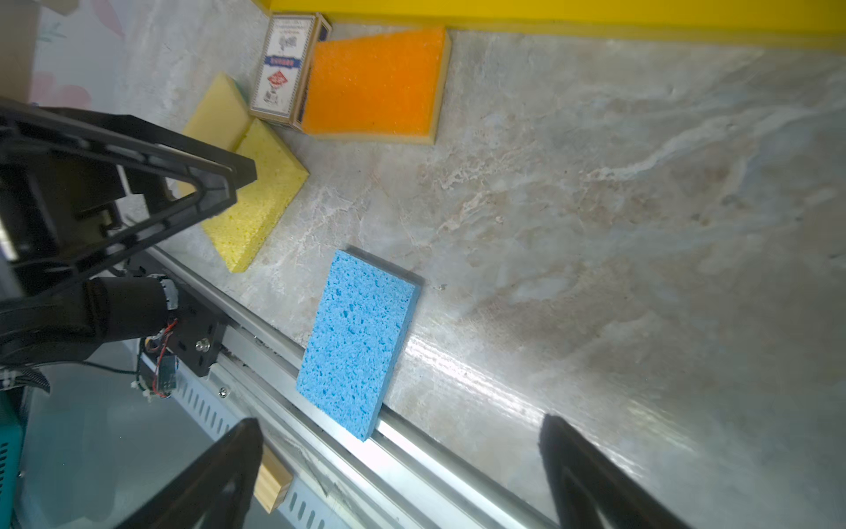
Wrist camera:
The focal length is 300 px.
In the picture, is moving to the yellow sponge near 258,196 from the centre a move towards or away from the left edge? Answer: towards
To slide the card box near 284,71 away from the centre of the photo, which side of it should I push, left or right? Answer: right
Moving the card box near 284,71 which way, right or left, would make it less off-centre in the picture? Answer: right
